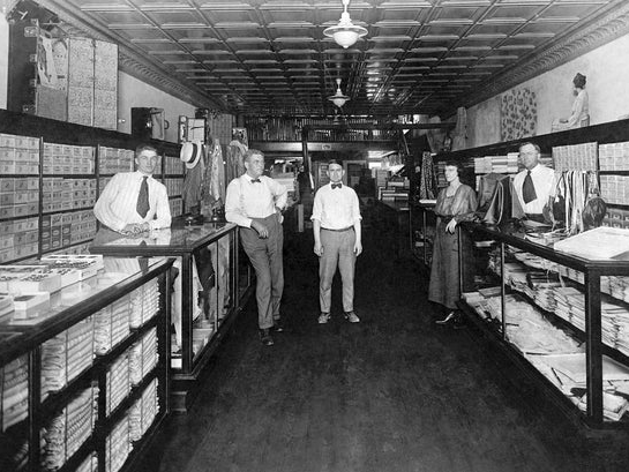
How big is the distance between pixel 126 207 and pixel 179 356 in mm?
1707

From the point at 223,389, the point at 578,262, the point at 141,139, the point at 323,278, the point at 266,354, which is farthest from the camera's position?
the point at 141,139

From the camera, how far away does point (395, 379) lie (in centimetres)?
333

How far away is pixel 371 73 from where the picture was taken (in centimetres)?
801

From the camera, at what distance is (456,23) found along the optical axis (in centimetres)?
548

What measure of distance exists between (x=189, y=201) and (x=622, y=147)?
4.34 meters

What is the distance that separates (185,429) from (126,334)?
84cm

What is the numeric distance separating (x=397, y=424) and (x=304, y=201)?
12096 mm

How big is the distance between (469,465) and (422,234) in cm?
582

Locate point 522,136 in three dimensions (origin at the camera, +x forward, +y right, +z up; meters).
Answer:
(7.46, 3.20, 1.53)

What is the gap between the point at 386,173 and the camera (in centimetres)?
1728

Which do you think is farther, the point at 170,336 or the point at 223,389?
the point at 223,389

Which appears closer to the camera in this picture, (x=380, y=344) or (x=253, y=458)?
(x=253, y=458)

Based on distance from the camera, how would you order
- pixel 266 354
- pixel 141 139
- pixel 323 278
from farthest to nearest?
pixel 141 139 > pixel 323 278 > pixel 266 354

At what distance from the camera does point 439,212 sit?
16.3 feet

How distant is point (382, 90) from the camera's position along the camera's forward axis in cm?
950

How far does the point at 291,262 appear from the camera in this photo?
8.35 meters

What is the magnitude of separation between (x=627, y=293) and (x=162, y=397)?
2.32 m

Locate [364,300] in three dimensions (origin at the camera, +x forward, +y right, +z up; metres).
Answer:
(5.69, 0.58, -0.75)

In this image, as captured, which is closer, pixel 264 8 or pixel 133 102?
pixel 264 8

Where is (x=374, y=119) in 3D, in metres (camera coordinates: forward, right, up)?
(13.82, 1.70, 3.30)

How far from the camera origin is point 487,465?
223cm

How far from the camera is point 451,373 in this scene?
3.42 metres
